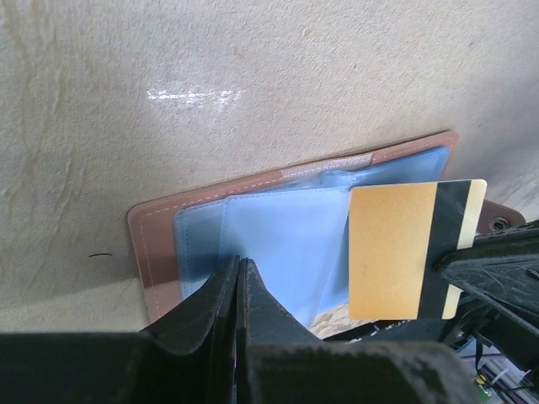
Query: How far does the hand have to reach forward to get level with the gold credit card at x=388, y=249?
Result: 1.5cm
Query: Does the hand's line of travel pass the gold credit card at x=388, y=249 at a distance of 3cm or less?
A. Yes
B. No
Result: B.
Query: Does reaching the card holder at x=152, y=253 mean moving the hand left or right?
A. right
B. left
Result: B.
